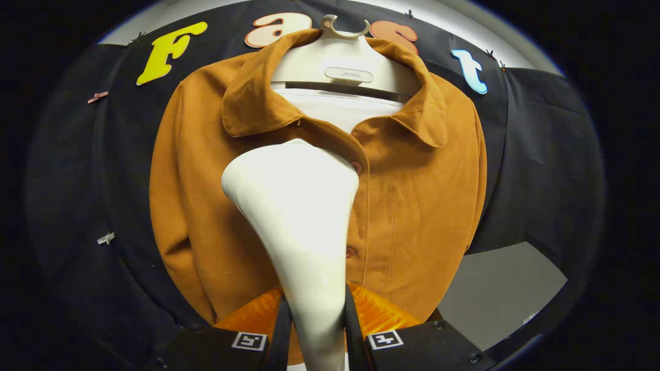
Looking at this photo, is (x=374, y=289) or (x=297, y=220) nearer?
(x=297, y=220)

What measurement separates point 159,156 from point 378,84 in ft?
0.814

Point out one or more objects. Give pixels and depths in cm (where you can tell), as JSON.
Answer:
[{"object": "garment steamer", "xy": [300, 217]}, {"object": "white hanger", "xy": [345, 64]}, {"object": "brown shirt", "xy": [417, 199], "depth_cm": 19.6}, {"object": "black cloth wall", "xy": [540, 150]}]

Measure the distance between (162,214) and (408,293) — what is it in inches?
13.24

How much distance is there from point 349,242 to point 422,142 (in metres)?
0.136

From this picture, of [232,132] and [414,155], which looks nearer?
[232,132]

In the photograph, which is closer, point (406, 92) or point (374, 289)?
point (406, 92)

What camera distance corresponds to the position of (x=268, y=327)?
71mm

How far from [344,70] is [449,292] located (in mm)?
426

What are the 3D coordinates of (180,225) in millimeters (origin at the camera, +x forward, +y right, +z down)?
(175, -166, 48)

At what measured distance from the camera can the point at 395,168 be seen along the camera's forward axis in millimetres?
181

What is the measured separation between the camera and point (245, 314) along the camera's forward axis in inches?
3.16

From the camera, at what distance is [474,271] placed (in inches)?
12.48

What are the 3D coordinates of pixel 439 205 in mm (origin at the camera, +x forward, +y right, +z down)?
(203, 125, 23)

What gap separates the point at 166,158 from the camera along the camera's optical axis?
165 millimetres

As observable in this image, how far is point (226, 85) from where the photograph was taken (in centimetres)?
15.8

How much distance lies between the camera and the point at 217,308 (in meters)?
0.180

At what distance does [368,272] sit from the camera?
8.16 inches
